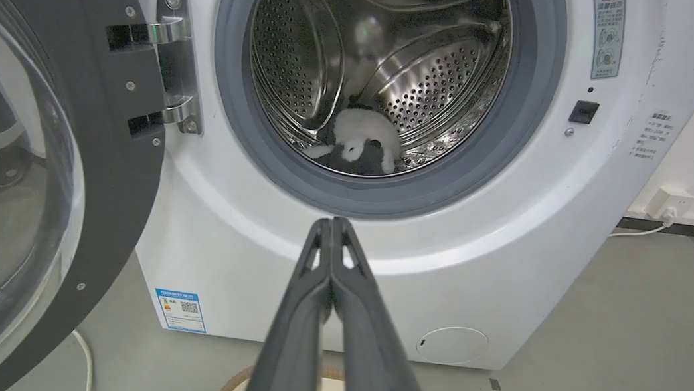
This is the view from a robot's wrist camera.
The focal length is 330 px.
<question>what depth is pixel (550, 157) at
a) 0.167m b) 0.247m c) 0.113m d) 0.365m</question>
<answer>d)</answer>
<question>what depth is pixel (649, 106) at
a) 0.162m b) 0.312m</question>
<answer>b)</answer>
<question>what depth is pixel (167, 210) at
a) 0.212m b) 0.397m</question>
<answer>b)</answer>
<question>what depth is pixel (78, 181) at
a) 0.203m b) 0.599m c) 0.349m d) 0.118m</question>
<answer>a)</answer>
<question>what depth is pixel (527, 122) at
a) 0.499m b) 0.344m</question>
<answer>b)</answer>
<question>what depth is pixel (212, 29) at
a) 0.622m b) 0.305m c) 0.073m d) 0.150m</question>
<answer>b)</answer>
